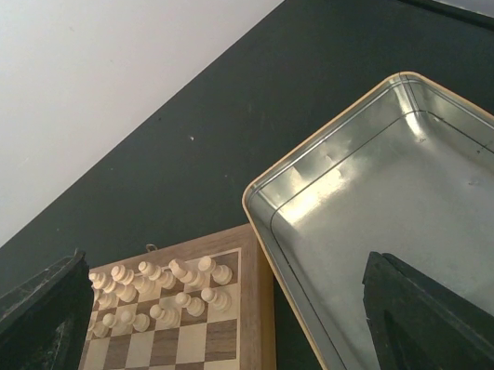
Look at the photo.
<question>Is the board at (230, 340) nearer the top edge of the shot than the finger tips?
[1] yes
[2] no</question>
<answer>[2]</answer>
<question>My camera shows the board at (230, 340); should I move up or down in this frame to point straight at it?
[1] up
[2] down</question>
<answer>[2]</answer>
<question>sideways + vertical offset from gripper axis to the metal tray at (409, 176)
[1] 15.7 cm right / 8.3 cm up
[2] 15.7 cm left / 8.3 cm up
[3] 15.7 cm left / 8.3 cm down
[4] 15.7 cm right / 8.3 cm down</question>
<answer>[4]</answer>
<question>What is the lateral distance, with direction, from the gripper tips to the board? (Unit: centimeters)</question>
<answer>0.6 cm right</answer>
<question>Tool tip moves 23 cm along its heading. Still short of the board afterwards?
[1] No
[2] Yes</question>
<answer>[1]</answer>
